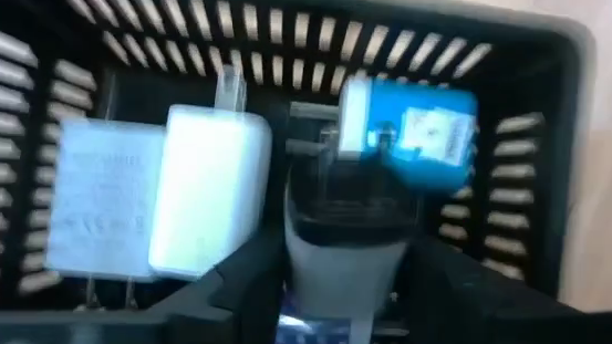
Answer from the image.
If I'm looking through this camera, how far away is the surface at (198, 50)? -> 12.0cm
If I'm looking through this camera, how far away is the black tray at (526, 113)? -> 9.7cm
If I'm looking through this camera, how far away is the surface at (352, 134)? -> 10.5cm
If I'm looking through this camera, how far away is the surface at (520, 86)? -> 9.9cm
If I'm looking through this camera, how far away is the surface at (348, 287)? -> 8.7cm
